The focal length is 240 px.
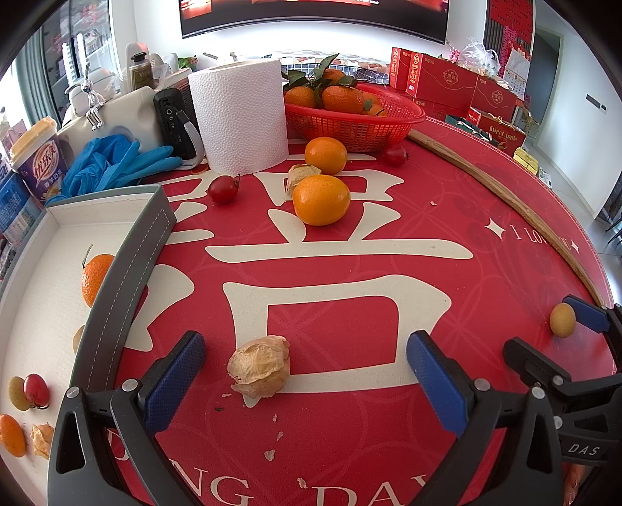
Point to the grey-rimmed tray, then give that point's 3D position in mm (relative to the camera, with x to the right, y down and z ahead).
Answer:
(128, 265), at (-103, 0, 112)

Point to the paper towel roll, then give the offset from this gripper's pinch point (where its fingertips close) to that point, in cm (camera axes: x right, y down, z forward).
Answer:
(239, 117), offset (-5.1, -15.1, 2.6)

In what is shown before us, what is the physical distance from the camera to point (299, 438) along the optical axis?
8.7 cm

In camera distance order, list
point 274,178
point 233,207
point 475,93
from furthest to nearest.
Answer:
point 475,93, point 274,178, point 233,207

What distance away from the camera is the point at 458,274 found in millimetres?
137

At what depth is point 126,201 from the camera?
14.6 centimetres

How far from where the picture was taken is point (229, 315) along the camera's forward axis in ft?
0.402

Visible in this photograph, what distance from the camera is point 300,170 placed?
0.161 meters

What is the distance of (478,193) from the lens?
0.197 meters

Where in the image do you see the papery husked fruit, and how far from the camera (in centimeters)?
[259,367], 8.8 centimeters

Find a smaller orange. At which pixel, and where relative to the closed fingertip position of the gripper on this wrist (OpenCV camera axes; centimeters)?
[325,155], offset (1.7, -12.2, 4.4)

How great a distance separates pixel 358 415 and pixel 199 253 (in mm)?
133

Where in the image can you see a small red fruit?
(36, 390)

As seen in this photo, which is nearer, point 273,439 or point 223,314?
point 273,439

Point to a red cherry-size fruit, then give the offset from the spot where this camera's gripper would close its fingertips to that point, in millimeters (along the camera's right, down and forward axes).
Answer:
(222, 189), offset (-61, -92, 33)

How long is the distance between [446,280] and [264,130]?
0.590 feet

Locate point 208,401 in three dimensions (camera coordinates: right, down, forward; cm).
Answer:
(-4.7, 6.5, 9.5)

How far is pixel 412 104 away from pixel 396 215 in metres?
0.174

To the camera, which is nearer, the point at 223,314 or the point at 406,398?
the point at 406,398

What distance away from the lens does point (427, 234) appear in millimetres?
157

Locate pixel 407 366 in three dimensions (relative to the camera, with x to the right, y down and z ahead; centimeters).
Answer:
(5.2, 5.1, 10.5)

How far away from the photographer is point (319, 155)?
0.175m

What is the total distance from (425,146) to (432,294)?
0.692 feet
